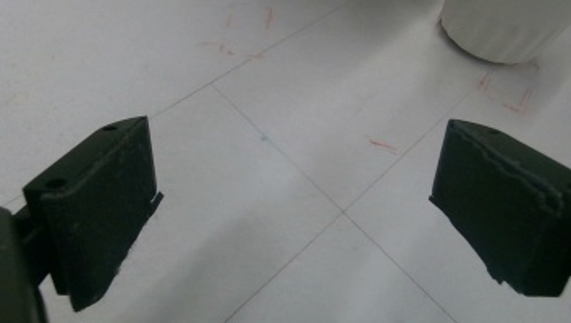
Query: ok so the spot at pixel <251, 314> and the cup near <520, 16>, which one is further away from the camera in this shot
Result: cup near <520, 16>
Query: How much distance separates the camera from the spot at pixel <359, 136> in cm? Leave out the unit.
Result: 17.5
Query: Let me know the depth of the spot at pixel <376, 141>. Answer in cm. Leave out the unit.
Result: 17.4
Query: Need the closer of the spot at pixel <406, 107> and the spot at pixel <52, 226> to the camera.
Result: spot at pixel <52, 226>
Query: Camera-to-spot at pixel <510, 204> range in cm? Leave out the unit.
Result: 7.5
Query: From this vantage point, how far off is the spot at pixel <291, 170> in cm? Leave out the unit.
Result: 16.1
